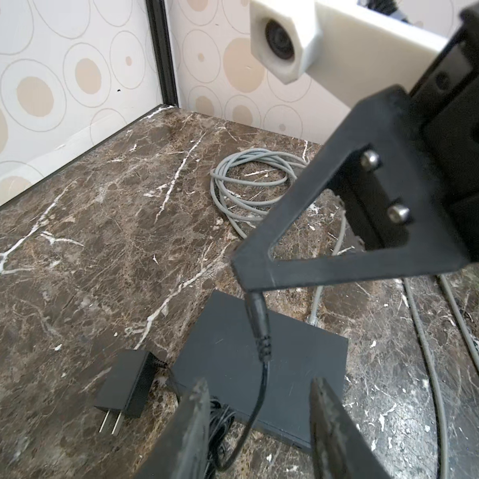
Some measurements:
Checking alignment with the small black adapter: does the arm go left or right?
left
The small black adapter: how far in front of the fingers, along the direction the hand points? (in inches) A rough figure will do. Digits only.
4
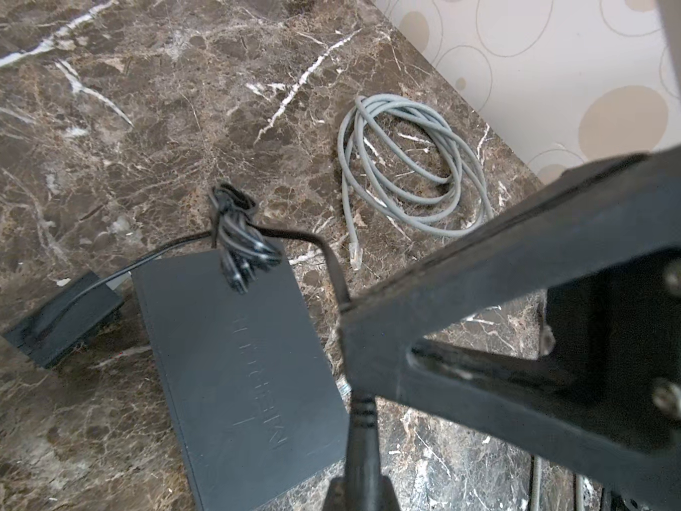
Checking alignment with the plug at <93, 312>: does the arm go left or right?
left
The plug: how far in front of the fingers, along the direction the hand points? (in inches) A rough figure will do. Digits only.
4
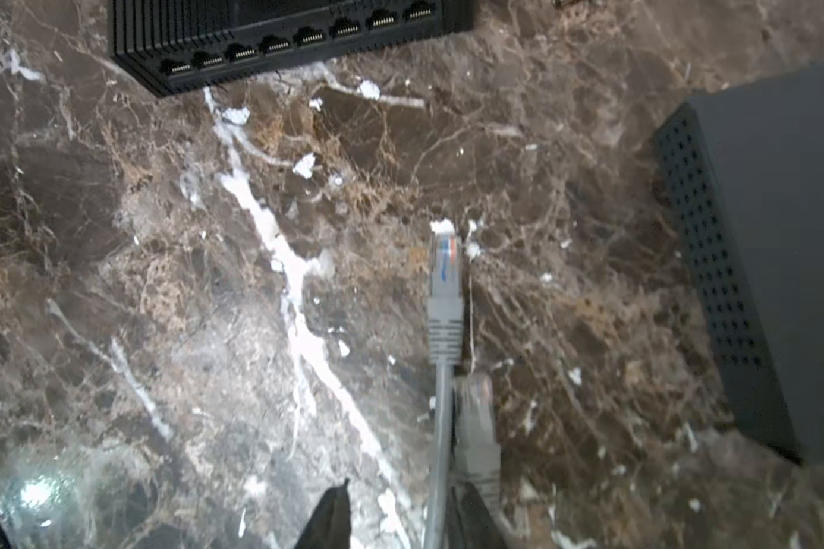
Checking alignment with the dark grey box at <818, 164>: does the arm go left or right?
right
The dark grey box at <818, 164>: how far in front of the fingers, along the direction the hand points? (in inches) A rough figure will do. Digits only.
2
